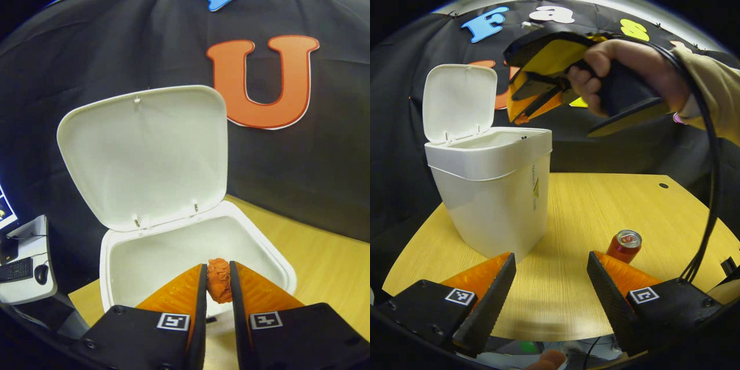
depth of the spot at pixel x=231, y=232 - 281 millimeters.
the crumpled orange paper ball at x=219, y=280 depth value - 122 millimeters.
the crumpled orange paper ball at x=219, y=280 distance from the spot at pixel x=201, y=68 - 611 millimeters.
